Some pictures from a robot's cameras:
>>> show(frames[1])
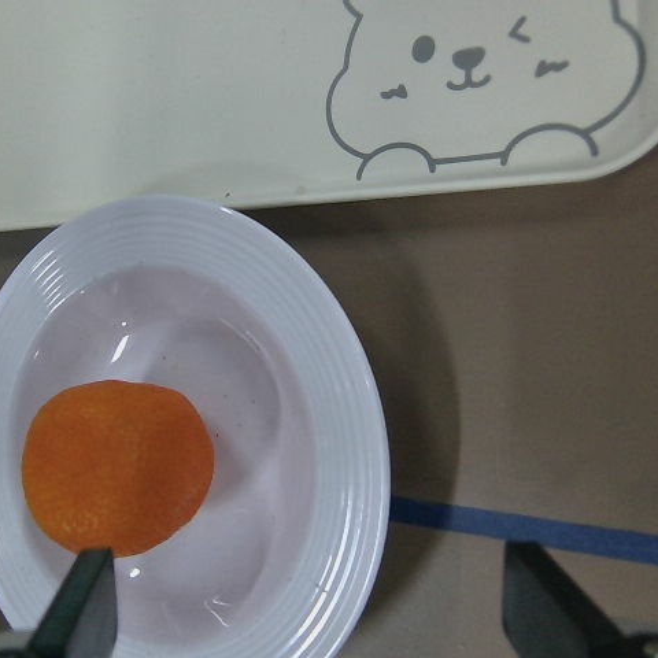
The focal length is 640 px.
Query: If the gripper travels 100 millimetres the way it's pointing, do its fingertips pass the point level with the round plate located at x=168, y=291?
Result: Nope
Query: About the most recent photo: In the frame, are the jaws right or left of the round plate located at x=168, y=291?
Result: right
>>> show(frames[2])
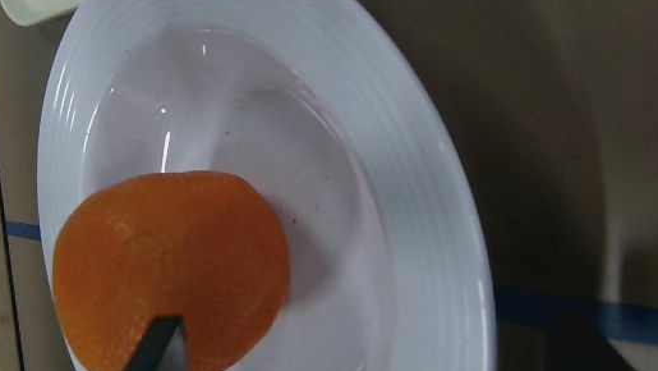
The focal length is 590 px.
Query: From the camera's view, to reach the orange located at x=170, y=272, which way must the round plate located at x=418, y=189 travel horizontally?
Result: left
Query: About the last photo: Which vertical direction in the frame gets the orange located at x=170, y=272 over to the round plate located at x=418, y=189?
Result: up
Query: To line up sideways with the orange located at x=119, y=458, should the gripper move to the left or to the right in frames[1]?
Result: left
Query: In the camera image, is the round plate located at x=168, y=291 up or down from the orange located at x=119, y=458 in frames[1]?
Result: up
